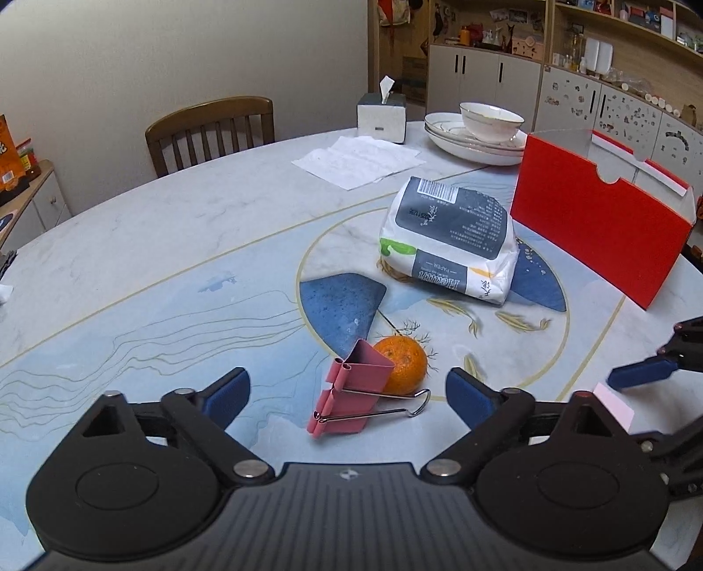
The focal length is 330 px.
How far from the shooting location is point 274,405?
0.19 meters

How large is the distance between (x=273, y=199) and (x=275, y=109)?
0.93 metres

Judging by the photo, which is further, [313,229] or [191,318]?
[313,229]

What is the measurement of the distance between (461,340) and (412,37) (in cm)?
297.1

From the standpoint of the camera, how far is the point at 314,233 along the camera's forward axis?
1.076ft

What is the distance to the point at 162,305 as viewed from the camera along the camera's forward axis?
0.26 metres

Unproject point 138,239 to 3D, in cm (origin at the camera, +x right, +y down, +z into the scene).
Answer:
(-25.3, -6.4, 33.7)

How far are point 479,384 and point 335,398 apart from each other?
69 mm

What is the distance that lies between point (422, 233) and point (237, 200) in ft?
0.83

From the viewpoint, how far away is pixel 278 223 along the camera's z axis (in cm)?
34.4

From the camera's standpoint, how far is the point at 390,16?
2.14 meters

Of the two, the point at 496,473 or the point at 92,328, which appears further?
the point at 92,328

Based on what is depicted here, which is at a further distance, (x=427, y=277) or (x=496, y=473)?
(x=427, y=277)

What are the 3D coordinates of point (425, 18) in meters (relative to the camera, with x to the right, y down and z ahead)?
(0.647, -2.249, 1.941)

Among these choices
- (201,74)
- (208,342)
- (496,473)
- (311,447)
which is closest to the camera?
(496,473)

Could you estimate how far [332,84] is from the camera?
114.1 centimetres

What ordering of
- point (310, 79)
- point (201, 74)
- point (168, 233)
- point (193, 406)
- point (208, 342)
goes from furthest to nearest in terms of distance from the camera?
1. point (310, 79)
2. point (201, 74)
3. point (168, 233)
4. point (208, 342)
5. point (193, 406)

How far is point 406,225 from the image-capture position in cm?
25.5

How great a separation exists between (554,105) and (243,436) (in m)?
2.23

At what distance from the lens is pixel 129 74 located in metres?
0.70

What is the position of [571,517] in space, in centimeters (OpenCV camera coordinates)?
(3.8, 3.8, 3.5)

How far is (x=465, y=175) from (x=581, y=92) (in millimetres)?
1754

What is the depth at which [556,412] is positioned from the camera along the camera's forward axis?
0.08 meters
